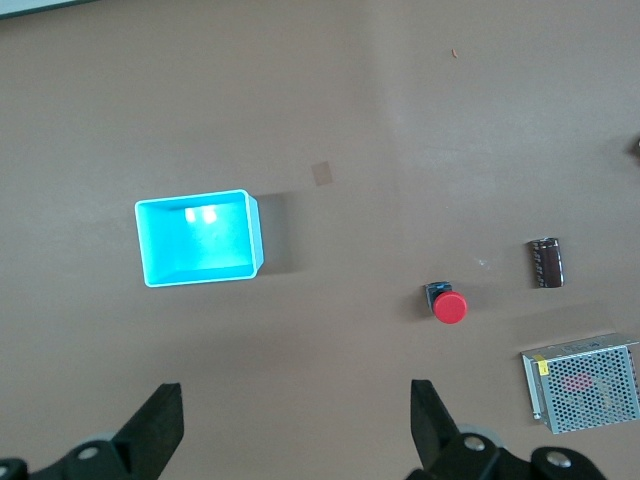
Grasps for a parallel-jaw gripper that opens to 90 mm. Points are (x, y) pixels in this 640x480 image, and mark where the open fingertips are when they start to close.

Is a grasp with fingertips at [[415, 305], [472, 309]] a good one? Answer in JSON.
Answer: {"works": true}

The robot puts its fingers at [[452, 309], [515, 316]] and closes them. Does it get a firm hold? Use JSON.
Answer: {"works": false, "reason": "finger_hits_object"}

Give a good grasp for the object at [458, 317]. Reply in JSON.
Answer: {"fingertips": [[427, 318], [461, 285]]}

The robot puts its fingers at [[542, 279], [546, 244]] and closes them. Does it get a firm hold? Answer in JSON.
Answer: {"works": false, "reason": "too_narrow"}

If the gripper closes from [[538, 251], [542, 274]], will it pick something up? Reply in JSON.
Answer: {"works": false, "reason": "too_narrow"}

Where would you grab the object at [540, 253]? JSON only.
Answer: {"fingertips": [[526, 264], [562, 259]]}

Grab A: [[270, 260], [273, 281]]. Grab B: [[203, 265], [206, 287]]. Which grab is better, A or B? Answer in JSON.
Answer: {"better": "B", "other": "slips"}

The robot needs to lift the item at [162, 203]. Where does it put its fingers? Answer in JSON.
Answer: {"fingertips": [[207, 265], [210, 286]]}

